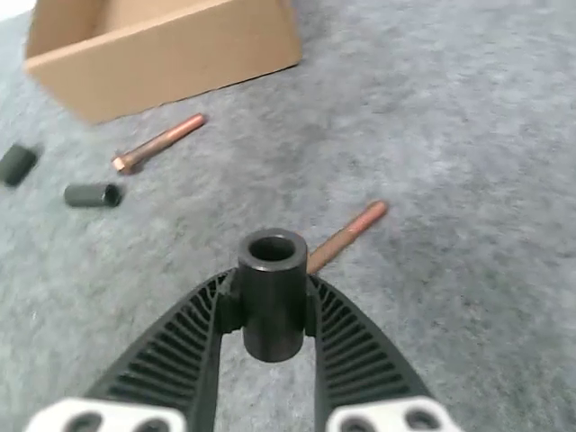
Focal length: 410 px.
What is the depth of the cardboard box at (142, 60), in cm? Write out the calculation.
Physical size ≈ 18.7 cm
Edge pixels: (25, 60), (298, 60)
Apparent size = 298 − 25 = 273 px
Distance = focal length × physical size / apparent size = 410 × 18.7 / 273 = 28.1 cm
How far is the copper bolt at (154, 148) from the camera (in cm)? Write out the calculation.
Physical size ≈ 7.2 cm
Edge pixels: (116, 169), (205, 121)
Apparent size = √((205 − 116)² + (169 − 121)²) = 101 px
Distance = focal length × physical size / apparent size = 410 × 7.2 / 101 = 29.2 cm
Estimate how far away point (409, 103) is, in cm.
27.0
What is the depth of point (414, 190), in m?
0.24
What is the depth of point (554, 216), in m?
0.22
